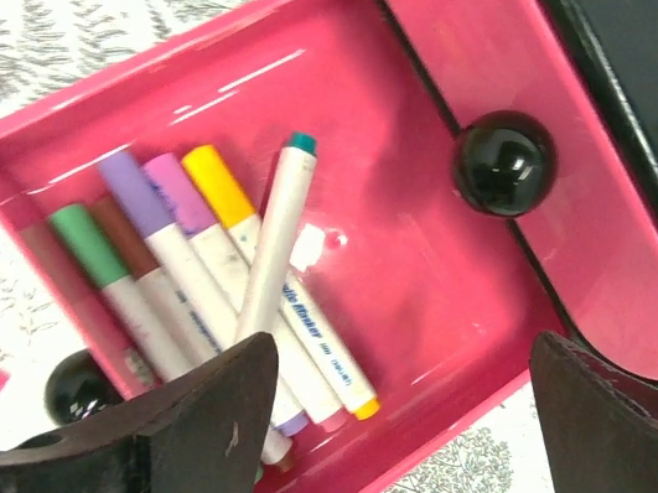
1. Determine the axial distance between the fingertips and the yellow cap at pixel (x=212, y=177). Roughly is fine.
approximately 71 mm
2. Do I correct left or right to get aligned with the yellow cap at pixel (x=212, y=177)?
left
